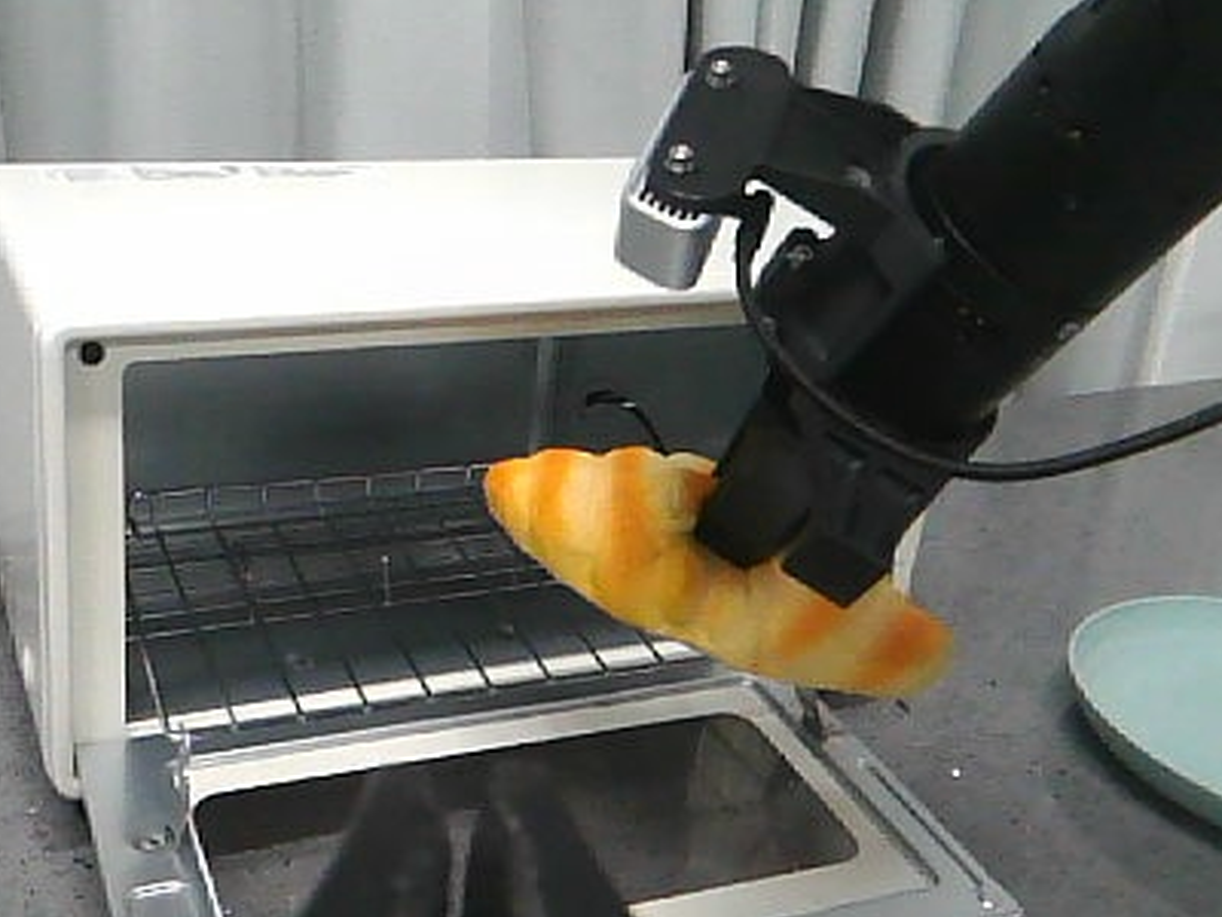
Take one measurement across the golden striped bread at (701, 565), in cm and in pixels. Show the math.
Actual span ≈ 13.3 cm
Edges: (535, 456), (895, 692)
Span in the image = √((895 - 535)² + (692 - 456)²) = 430 px
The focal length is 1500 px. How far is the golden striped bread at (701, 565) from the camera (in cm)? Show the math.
Depth = focal length · actual span / span in the image = 1500 · 13.3 / 430 = 46.4 cm
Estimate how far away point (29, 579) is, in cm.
53.9
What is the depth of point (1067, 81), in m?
0.339
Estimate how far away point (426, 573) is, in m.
0.672
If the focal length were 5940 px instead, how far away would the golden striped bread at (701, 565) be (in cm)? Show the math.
Depth = focal length · actual span / span in the image = 5940 · 13.3 / 430 = 183.7 cm
